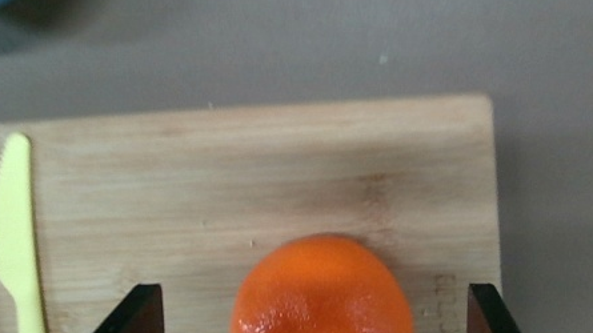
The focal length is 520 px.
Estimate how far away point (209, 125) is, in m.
0.247
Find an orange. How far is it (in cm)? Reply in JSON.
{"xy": [323, 321], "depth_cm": 19.8}
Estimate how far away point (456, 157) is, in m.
0.242
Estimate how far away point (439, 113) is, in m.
0.241
